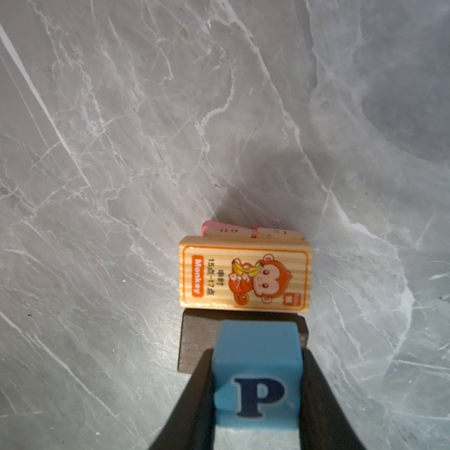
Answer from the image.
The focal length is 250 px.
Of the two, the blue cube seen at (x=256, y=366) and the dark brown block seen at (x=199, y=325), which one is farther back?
The dark brown block, I'd say.
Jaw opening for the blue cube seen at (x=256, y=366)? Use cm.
Around 2.8 cm, I'd say.
